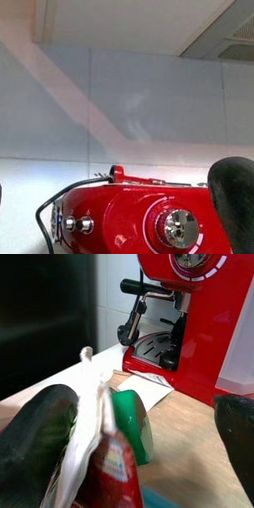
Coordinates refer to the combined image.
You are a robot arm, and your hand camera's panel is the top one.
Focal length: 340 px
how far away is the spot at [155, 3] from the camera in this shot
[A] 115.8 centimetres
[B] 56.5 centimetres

B

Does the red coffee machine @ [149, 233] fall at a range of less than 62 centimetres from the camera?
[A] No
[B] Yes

B

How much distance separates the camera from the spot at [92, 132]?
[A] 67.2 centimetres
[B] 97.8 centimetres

A

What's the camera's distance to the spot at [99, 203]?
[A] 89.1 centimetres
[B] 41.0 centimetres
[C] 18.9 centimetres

B

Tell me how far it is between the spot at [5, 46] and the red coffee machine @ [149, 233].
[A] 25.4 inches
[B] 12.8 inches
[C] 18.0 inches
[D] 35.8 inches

C

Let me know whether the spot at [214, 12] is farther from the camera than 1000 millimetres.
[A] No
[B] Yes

A

